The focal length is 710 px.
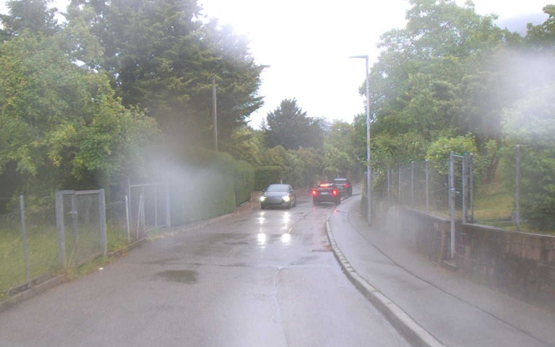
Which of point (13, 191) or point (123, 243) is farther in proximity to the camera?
point (13, 191)

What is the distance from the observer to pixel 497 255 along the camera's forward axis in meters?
10.0

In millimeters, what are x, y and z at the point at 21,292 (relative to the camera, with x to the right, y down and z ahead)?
(-3329, 1473, 9137)

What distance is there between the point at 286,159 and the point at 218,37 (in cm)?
1884

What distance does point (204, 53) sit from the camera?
129 feet

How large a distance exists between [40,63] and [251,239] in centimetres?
690

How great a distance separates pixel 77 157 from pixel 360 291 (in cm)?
925

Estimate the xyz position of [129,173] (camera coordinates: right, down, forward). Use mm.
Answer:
(-4989, 6, 23756)

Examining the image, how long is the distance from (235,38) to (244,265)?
105ft

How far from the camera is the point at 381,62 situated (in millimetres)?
46820

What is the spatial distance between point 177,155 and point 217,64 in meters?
21.5

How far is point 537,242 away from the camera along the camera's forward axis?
8704mm

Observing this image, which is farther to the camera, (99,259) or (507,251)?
(99,259)

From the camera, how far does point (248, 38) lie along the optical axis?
1744 inches

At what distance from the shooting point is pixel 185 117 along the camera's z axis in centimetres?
4529

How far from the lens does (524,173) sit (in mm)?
9990

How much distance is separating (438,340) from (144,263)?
770cm

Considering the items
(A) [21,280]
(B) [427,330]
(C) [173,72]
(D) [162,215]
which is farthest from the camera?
(C) [173,72]

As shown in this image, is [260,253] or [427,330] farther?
[260,253]

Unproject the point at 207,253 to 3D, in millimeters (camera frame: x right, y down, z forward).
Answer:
(-1526, 1668, 15422)

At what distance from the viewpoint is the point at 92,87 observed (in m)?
18.0

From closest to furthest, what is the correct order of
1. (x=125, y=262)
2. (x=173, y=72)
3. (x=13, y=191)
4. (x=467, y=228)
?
(x=467, y=228), (x=125, y=262), (x=13, y=191), (x=173, y=72)

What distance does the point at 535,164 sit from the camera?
960 cm
